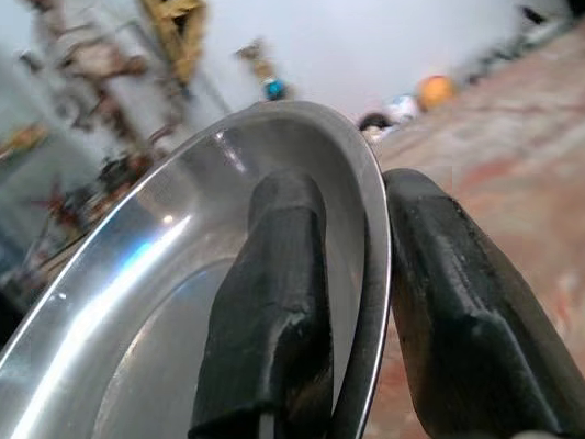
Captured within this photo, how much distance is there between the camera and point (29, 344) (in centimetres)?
20.3

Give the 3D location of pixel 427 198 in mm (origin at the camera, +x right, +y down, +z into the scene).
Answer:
(24, -4, 79)

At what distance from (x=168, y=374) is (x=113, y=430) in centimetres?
3.0

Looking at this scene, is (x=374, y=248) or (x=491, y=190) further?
(x=491, y=190)

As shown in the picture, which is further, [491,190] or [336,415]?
[491,190]

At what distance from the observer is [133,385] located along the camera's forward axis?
184mm

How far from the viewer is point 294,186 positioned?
0.090 metres

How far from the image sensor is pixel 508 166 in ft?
1.449

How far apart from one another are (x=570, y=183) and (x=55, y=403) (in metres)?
0.390

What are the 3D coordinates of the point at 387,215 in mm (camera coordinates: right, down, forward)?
(18, -1, 82)

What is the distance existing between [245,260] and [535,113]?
53.0 centimetres

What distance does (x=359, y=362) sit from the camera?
0.220 feet

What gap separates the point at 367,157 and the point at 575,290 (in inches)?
9.08

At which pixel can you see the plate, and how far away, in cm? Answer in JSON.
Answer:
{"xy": [125, 317], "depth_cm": 20.8}

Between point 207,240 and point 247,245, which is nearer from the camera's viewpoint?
point 247,245

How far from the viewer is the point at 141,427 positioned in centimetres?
16.8

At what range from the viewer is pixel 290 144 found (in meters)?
0.153

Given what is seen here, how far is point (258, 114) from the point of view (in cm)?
16.4
